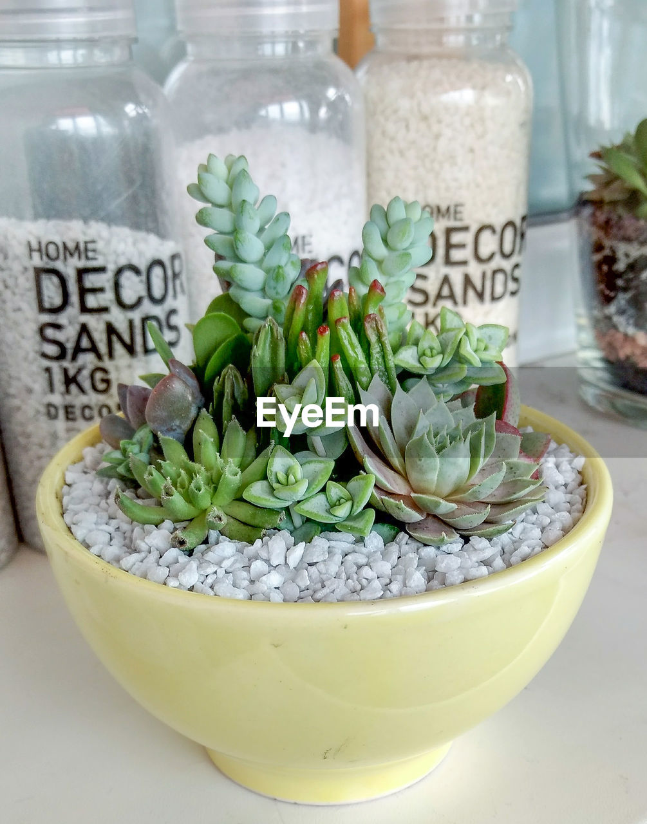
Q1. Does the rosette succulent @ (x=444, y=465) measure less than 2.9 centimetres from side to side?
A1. no

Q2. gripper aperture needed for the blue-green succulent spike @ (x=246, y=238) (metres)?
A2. ~0.025 metres

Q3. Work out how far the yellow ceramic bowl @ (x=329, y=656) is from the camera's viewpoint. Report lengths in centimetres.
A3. ~35.6 centimetres

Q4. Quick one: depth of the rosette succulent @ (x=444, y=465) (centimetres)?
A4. ~38.1 centimetres

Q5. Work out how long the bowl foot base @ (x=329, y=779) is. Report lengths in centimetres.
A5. ~6.9 centimetres

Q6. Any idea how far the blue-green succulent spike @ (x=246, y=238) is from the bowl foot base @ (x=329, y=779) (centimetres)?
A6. ~16.7 centimetres

